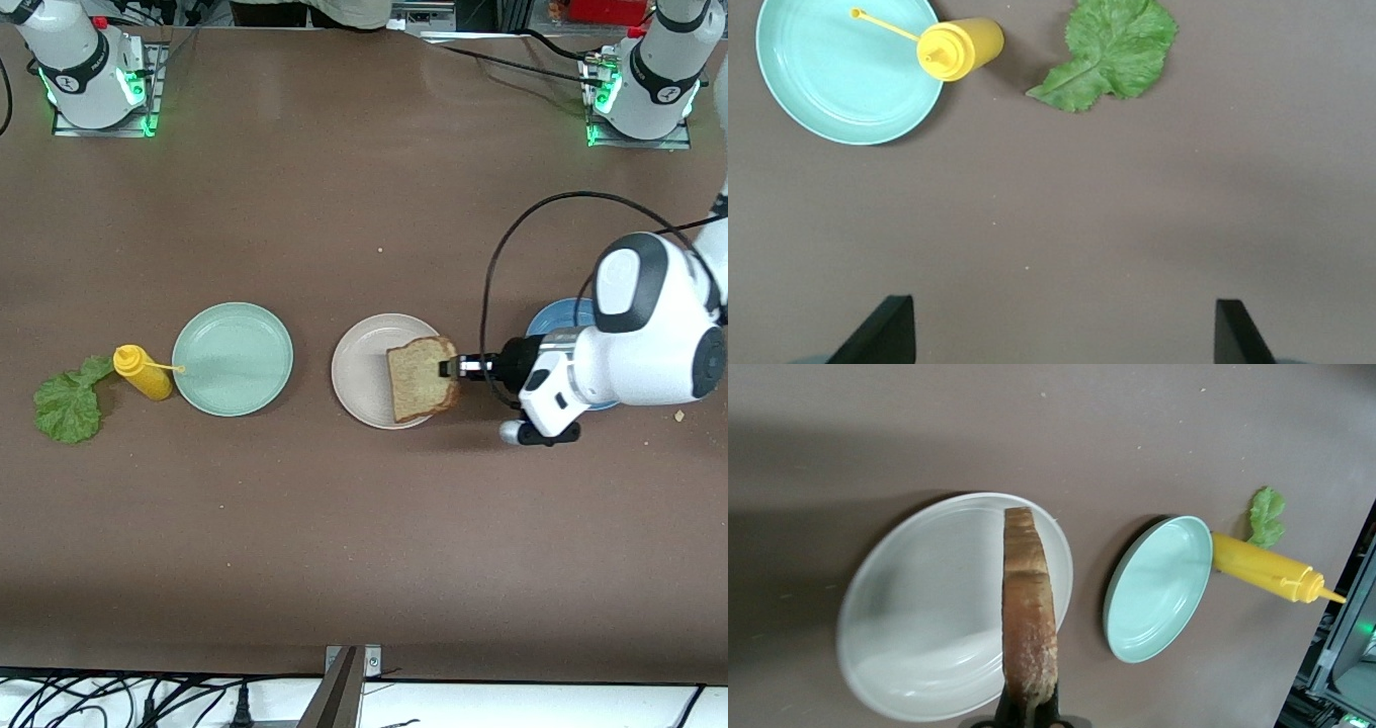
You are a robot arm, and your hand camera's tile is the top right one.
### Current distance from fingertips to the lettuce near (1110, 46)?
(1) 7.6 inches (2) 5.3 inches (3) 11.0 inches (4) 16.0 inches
(4) 16.0 inches

